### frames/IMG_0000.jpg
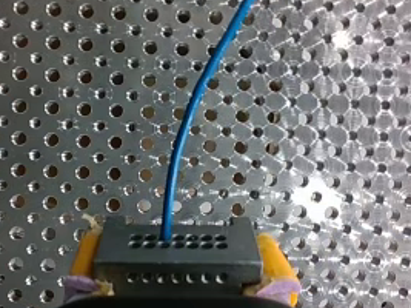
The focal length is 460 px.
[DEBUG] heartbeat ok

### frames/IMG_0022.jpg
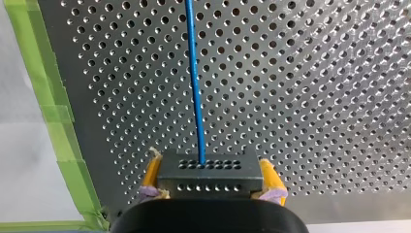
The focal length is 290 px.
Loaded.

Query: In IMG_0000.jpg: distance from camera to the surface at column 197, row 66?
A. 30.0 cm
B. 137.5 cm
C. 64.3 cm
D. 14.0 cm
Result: A.
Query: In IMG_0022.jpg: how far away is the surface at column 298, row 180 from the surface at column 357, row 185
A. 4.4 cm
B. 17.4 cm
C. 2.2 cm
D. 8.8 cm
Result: D.
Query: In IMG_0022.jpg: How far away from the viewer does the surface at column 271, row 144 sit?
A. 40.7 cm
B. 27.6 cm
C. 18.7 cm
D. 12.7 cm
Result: A.
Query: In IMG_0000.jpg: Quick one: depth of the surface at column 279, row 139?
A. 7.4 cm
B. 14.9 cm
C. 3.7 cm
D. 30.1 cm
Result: D.
